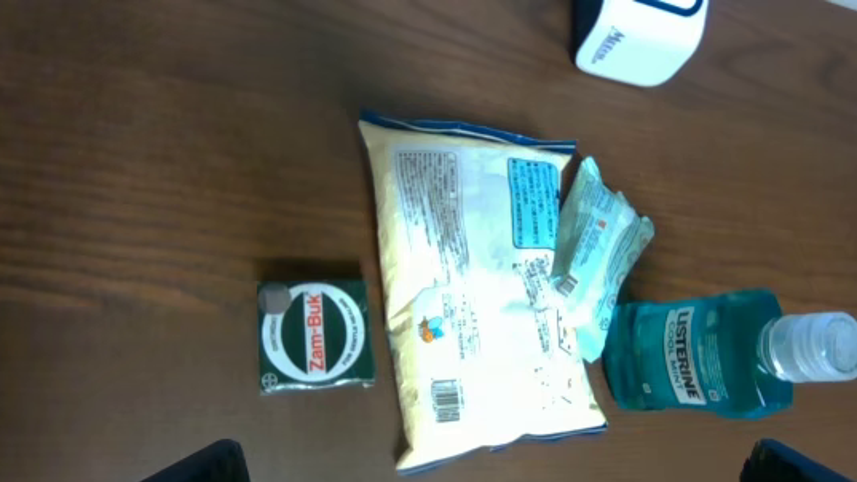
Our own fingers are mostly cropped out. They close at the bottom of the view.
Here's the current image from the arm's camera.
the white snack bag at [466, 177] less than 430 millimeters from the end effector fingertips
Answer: Yep.
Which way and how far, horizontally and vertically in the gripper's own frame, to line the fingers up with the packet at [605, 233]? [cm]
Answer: You'd move 7.9 centimeters right and 5.3 centimeters down.
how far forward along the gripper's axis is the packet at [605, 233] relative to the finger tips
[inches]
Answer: It's 10.6 inches.
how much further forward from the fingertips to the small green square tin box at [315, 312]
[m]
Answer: Looks like 0.186 meters.
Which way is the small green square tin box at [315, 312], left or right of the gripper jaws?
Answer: Should be left.
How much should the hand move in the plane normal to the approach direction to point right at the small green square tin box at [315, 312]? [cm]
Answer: You'd move 9.9 centimeters left and 6.9 centimeters down.
